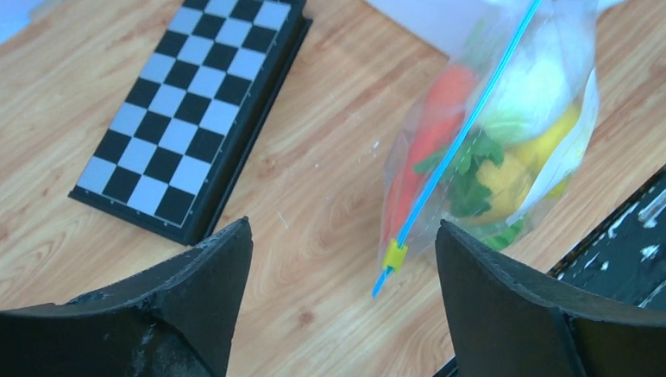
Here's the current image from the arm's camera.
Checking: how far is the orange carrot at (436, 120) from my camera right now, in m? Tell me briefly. The camera is 0.252 m from the orange carrot at (436, 120).
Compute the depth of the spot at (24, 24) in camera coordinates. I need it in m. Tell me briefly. I'd estimate 0.567 m.
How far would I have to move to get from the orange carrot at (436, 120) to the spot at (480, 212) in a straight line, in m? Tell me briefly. They're about 0.069 m apart.
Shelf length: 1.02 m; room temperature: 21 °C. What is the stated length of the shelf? The stated length of the shelf is 1.02 m.
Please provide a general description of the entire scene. A black gripper is positioned above a light wooden surface. A black and white checkered board lies on the left, and a clear bag with a blue closure strip and a yellow slider lies on the right. The bag contains red, yellow, green and pale items that resemble fruit and vegetables.
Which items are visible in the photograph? The photograph shows a black and white checkered board, a clear plastic bag holding colorful produce-like items, a dark patterned object at the right edge, and two black gripper fingers on a wooden surface.
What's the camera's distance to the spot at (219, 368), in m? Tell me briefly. Estimated at 0.114 m.
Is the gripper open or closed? The gripper is open.
